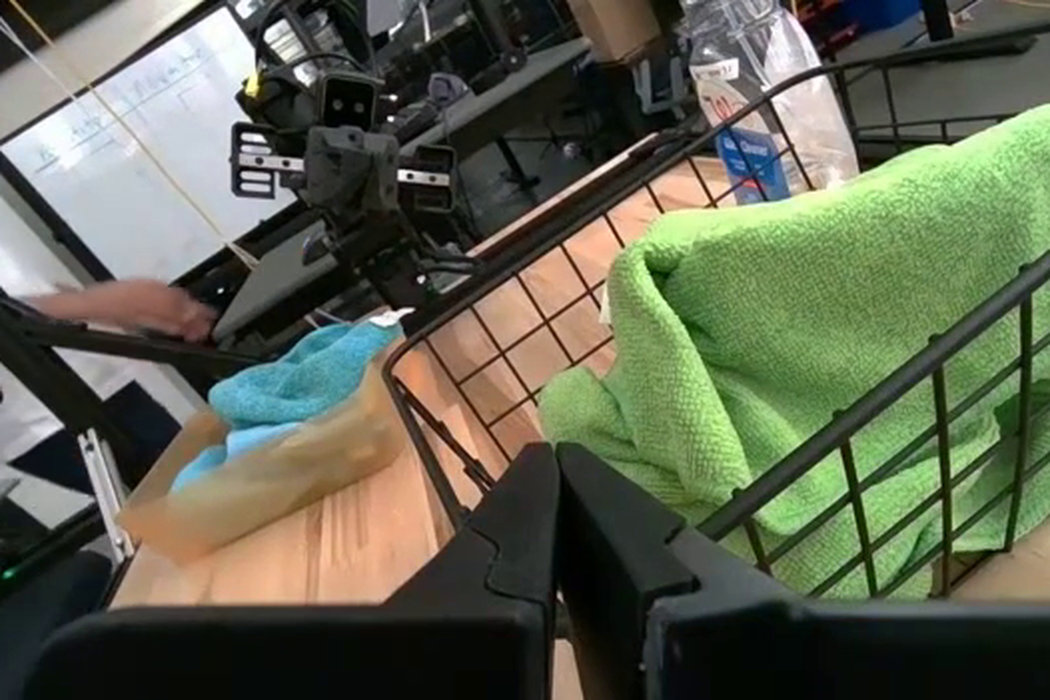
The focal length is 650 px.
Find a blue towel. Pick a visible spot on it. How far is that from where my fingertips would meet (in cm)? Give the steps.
Where the fingertips would meet: at (560, 471), depth ~ 10.9 cm
Blue towel: at (280, 391), depth ~ 55.1 cm
Forward = object depth - fingertip depth = 55.1 - 10.9 = 44.2 cm
Right of the fingertips ~ -19.5 cm
Down from the fingertips ~ 0.7 cm
Straight-line distance = sqrt(forward**2 + right**2 + down**2) = sqrt(44.2**2 + (-19.5)**2 + 0.7**2) = 48.3 cm
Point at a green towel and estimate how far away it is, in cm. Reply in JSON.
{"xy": [777, 298], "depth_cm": 19.4}
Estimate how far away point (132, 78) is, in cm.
291.6
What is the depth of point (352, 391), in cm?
51.0
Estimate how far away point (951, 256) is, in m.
0.187
